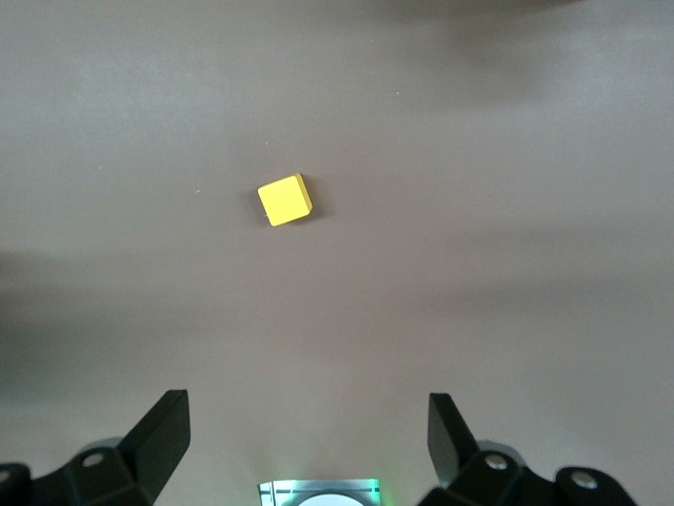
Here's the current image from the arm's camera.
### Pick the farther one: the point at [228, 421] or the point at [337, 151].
the point at [228, 421]

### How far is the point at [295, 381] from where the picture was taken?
24.0 in

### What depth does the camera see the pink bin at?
no pink bin in this image

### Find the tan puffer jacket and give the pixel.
tan puffer jacket not visible

